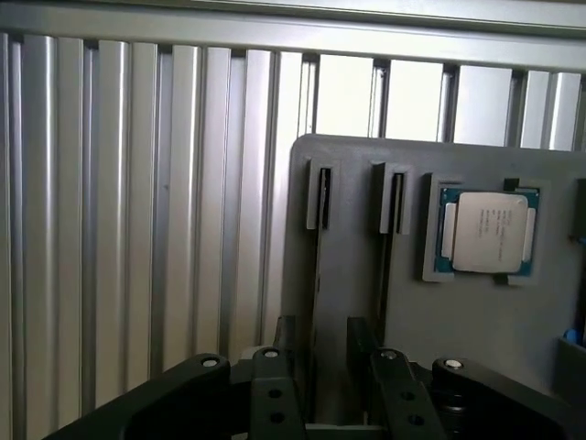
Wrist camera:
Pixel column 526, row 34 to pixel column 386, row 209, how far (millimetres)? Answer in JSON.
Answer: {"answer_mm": 136}
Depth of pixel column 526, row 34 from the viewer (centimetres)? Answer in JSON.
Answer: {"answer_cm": 20.3}
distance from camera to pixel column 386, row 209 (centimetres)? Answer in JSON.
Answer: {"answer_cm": 17.7}
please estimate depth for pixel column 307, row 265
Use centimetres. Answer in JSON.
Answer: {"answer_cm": 20.4}
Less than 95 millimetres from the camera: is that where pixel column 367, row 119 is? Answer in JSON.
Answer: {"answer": false}
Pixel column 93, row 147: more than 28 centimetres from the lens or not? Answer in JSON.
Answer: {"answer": false}
